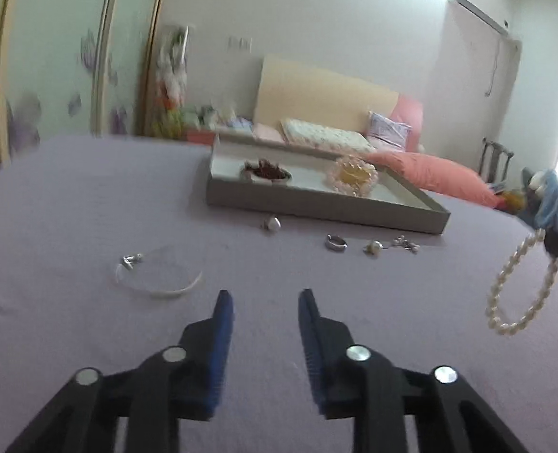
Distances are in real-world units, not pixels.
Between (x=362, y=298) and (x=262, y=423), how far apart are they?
136mm

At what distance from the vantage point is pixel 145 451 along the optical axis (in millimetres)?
40

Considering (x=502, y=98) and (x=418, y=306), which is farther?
(x=502, y=98)

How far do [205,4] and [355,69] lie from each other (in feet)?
4.372

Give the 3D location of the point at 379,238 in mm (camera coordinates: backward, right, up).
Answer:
(-328, 117, -14)

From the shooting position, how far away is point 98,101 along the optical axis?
1.222 meters

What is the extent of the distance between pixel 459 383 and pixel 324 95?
7.897ft

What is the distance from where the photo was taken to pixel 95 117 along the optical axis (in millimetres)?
1258

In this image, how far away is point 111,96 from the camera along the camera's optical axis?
1379 mm

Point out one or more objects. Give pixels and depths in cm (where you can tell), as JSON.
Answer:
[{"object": "pink bead bracelet", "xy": [356, 176]}, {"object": "thin clear bangle", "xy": [157, 277]}, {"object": "silver ring", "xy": [335, 243]}, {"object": "grey tray", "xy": [315, 205], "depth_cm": 32.9}]

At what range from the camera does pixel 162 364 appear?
0.220ft

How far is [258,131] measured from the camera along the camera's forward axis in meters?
2.043

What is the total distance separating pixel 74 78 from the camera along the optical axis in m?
0.952

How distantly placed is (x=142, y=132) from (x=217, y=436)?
7.959 feet

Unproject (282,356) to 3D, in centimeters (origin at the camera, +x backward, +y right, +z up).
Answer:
(-16.2, 0.3, -7.7)

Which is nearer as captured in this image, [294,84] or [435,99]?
[294,84]

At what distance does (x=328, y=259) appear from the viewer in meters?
0.265
